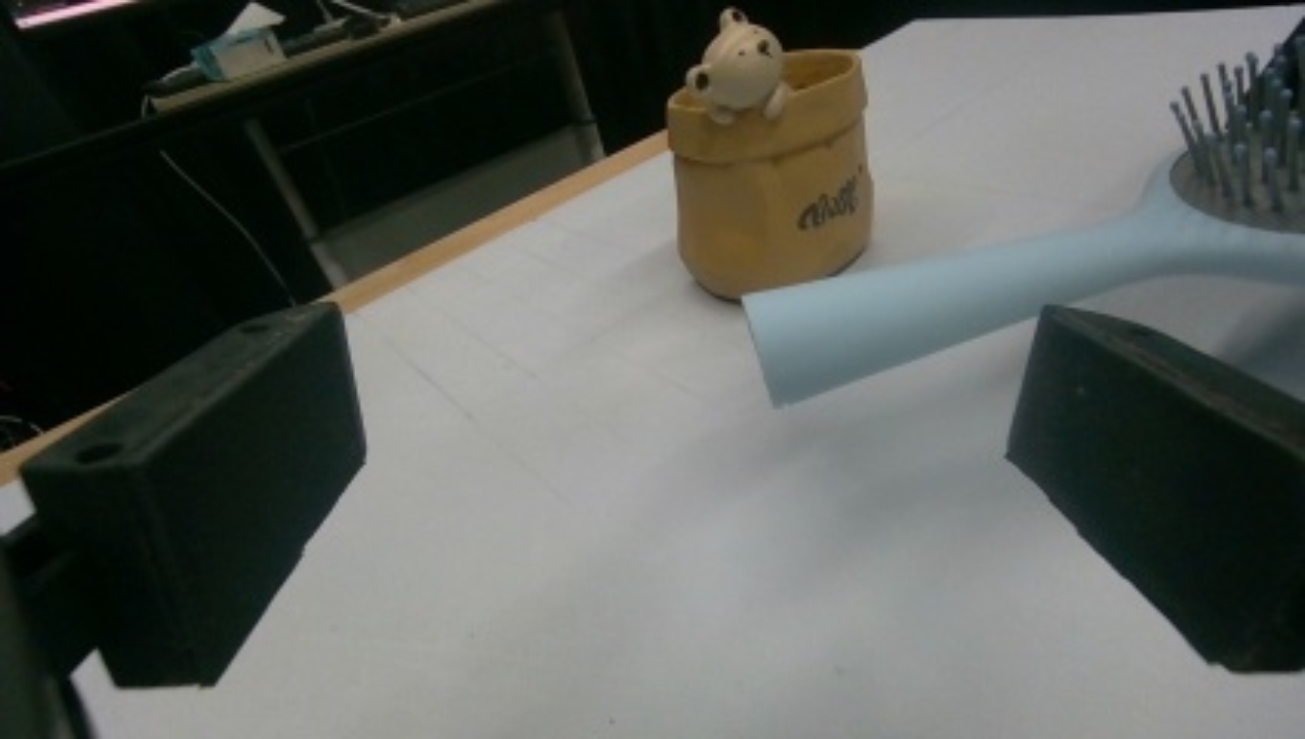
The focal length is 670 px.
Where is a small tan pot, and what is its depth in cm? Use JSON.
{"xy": [774, 177], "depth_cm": 24.0}
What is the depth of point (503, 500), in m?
0.216
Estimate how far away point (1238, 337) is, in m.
0.198
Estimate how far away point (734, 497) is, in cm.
19.4
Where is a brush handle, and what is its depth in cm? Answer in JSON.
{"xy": [844, 327], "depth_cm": 15.8}
